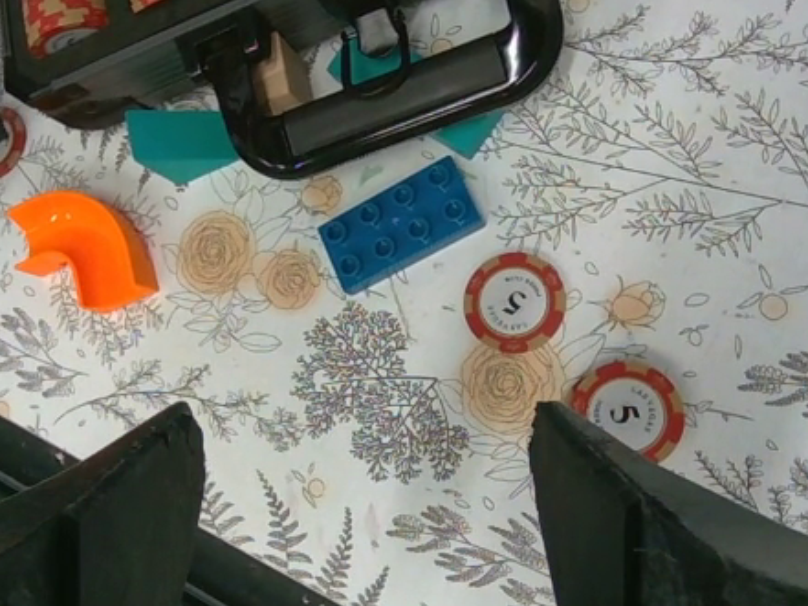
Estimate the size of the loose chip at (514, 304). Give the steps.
Real size ≈ 4.0 cm
Edge pixels: (514, 253), (514, 354)
Size in pixels = 354 - 253 = 101 px
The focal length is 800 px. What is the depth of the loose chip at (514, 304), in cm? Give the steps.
Distance from the camera = focal length × real size / size in pixels = 800 × 4.0 / 101 = 31.7 cm
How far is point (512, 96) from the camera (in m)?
0.291
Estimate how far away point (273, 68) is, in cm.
32.9
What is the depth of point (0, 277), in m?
0.405
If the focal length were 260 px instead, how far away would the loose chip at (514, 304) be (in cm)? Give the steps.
Distance from the camera = focal length × real size / size in pixels = 260 × 4.0 / 101 = 10.3 cm
